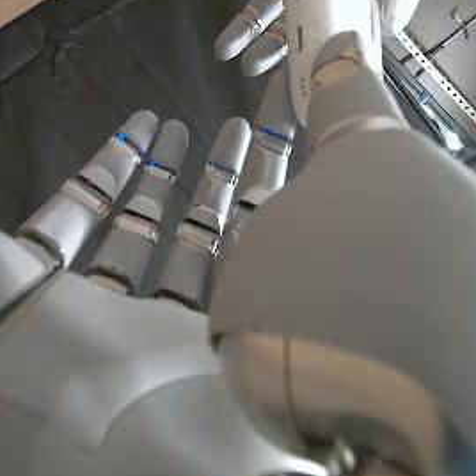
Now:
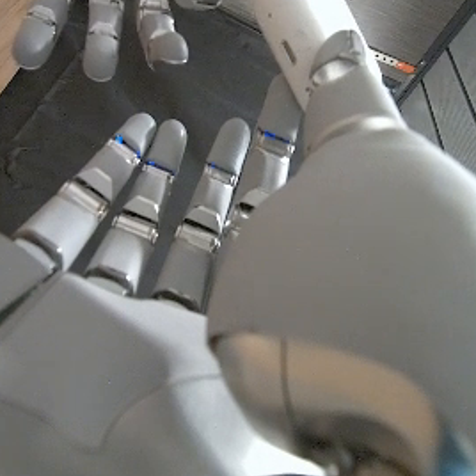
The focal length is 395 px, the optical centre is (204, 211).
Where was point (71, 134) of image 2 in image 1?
[128, 51]
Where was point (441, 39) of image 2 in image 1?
out of view
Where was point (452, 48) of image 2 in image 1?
out of view
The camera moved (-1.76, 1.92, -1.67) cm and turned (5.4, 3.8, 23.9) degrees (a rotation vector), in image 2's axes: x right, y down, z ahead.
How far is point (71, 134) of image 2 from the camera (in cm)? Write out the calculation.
Same point in image 1: (128, 51)
Lens distortion: small, but non-square pixels can throw off triangulation
Estimated depth ≈ 67.3 cm
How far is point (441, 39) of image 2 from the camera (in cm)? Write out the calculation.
Same point in image 1: out of view, so can't triangulate
Estimated depth ≈ 195.0 cm
